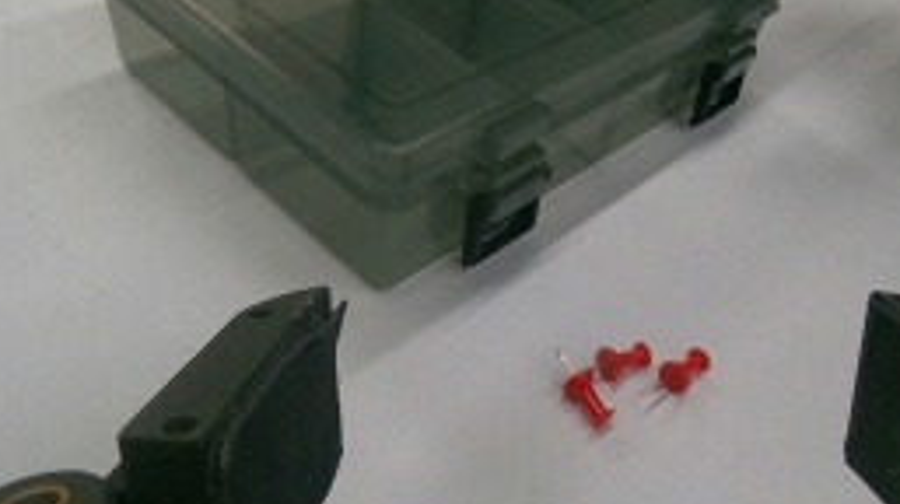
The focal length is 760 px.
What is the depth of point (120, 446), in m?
0.07
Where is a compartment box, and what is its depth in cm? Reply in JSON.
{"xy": [418, 57], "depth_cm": 19.7}
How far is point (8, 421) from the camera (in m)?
0.16
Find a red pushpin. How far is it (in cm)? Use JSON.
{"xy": [614, 362], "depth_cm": 19.5}
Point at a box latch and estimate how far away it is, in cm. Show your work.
Position in the image: (509, 180)
Opposite edges: (488, 253), (533, 106)
Size in the image = sqrt((533 - 488)^2 + (253 - 106)^2) = 154 px
Real size ≈ 4.3 cm
Distance from the camera = focal length * real size / size in the image = 760 * 4.3 / 154 = 21.2 cm
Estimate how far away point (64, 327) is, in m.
0.18
